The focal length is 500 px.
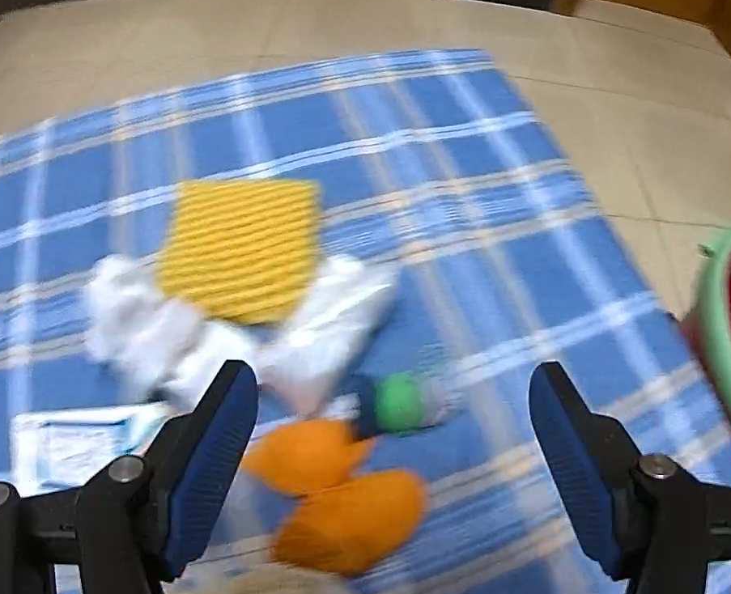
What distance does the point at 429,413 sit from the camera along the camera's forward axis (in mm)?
199

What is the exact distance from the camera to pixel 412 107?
316 millimetres

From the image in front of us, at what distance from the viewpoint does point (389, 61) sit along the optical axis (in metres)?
0.344

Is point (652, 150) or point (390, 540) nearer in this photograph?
point (390, 540)

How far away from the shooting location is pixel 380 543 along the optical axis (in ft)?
0.550

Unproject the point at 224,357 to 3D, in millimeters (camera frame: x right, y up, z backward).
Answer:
(-59, -26, -204)

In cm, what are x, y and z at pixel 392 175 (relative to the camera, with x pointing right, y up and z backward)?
(1.5, 7.0, -28.1)

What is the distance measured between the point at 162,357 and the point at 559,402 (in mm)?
153

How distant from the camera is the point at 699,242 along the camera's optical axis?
3.173 feet

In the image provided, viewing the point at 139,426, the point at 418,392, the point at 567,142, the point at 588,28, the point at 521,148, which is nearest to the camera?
the point at 139,426

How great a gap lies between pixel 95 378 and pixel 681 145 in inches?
57.18

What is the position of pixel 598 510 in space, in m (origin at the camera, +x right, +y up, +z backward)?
(0.038, -0.037, -0.071)

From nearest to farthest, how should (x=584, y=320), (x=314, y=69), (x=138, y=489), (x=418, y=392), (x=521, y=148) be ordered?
(x=138, y=489) → (x=418, y=392) → (x=584, y=320) → (x=521, y=148) → (x=314, y=69)

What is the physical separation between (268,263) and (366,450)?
0.097m

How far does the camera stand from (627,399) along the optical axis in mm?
212

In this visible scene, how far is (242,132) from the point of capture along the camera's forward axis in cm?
29.9

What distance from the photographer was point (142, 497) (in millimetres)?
73

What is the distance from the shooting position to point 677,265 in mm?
932

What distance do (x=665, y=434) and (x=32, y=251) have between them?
35.5 centimetres

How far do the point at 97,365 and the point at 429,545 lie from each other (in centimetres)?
17.1

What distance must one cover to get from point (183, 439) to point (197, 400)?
114 millimetres

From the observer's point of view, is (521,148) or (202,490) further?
(521,148)
